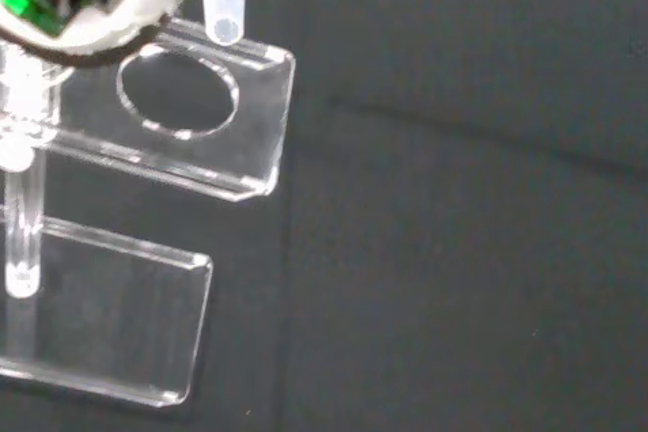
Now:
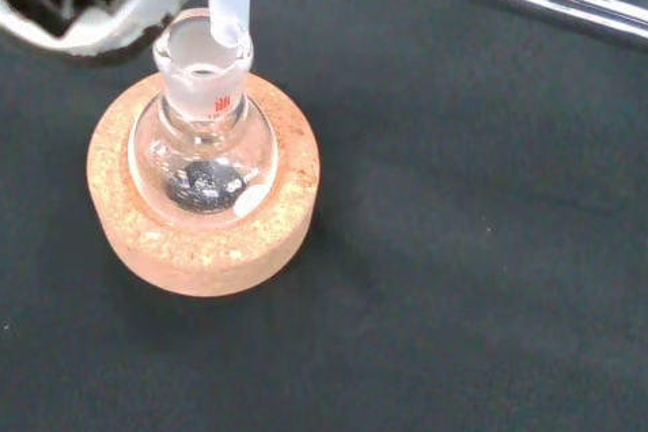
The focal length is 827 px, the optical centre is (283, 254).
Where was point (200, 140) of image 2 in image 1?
out of view
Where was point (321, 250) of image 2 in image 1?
out of view
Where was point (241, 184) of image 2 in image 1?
out of view
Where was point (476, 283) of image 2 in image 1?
out of view
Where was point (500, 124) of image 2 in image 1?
out of view
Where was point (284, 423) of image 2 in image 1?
out of view
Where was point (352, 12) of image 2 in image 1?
out of view
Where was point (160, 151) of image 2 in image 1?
out of view
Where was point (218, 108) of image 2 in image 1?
out of view
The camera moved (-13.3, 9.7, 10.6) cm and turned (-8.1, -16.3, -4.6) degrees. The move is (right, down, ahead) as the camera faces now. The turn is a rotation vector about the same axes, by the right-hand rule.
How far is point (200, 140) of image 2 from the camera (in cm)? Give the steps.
Match in image 1: out of view, so can't triangulate
Estimated depth ≈ 25.6 cm
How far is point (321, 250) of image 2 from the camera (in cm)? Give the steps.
Match in image 1: out of view, so can't triangulate
Estimated depth ≈ 30.6 cm
